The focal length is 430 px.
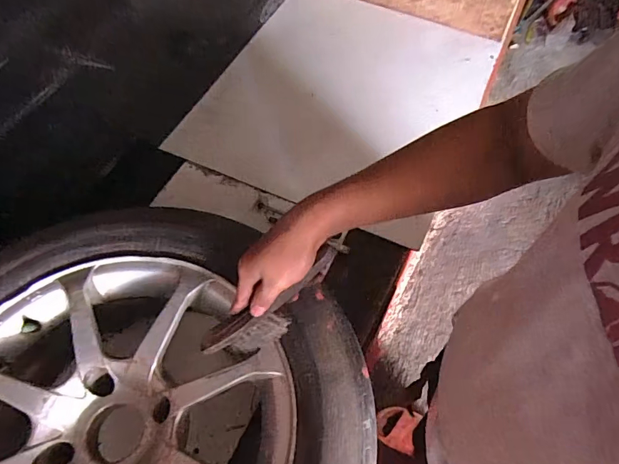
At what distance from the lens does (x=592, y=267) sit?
224 mm

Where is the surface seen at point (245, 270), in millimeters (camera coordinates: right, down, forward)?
(-65, 40, 447)

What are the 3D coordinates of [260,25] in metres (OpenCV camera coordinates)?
(-0.116, -0.491, 1.029)

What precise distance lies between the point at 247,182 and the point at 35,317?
422mm

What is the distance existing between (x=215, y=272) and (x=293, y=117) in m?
0.46

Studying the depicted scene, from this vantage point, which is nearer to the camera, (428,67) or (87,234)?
(87,234)

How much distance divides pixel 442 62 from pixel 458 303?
0.78 m

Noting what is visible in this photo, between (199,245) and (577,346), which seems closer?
(577,346)

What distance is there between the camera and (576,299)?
0.765 ft

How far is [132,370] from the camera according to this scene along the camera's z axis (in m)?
0.51

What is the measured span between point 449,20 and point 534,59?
1.12 m

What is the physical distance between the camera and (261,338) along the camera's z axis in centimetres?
49.9

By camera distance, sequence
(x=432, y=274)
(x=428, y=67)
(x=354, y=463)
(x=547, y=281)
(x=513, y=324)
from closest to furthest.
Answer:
(x=547, y=281), (x=513, y=324), (x=354, y=463), (x=428, y=67), (x=432, y=274)

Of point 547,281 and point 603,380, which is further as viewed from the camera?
point 547,281

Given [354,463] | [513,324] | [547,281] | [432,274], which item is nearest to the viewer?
[547,281]

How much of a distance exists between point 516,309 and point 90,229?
0.52 m

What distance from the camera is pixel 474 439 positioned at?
1.102 feet

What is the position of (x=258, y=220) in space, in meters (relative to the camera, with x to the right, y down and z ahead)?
(-0.094, -0.021, 0.801)

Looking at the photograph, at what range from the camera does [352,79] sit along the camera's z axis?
38.92 inches

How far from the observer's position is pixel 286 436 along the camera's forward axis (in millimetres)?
471

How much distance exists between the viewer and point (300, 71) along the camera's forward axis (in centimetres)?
96.5

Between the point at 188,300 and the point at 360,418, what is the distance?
0.25 meters

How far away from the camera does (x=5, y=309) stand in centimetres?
54.0
